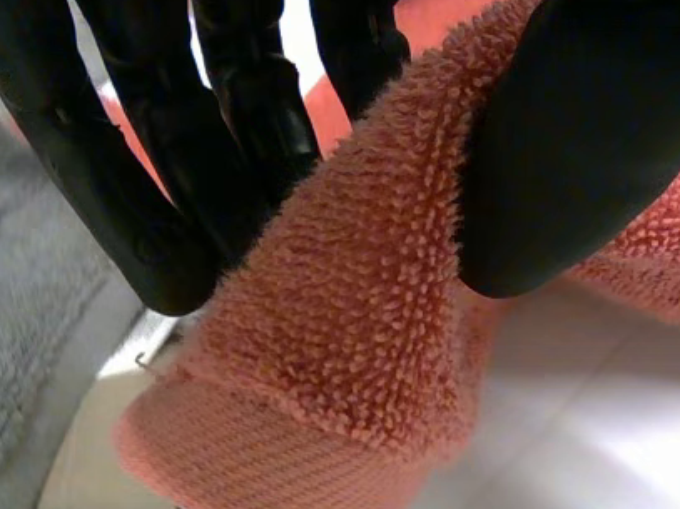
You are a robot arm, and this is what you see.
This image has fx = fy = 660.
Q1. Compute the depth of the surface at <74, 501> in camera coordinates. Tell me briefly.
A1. Looks like 188 millimetres.

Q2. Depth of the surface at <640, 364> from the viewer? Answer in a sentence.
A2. It's roughly 175 millimetres from the lens.

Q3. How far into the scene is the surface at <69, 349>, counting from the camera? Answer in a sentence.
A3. It's 211 millimetres away.

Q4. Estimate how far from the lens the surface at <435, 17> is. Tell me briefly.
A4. Depth: 355 millimetres.

